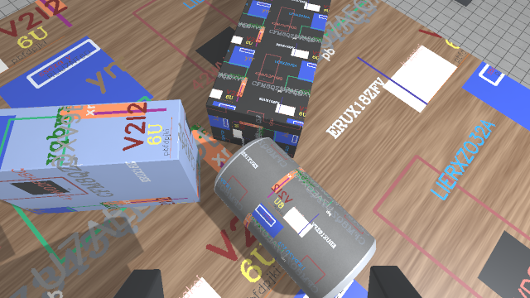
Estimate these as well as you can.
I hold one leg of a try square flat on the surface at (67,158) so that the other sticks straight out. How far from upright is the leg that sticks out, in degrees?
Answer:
0°
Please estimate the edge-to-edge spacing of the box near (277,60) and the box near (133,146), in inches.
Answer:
0.9 inches
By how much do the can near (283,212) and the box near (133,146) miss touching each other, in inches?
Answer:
0.6 inches
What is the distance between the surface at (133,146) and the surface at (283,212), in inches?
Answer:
4.3 inches
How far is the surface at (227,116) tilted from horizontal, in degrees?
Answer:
90°
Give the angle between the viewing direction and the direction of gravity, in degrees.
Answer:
26°
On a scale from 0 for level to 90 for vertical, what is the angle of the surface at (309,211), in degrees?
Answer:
5°
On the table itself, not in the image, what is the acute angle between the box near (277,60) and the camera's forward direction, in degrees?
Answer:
9°
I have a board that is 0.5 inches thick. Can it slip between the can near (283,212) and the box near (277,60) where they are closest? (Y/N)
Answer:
N
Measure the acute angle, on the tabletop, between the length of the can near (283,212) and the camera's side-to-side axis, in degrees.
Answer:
47°
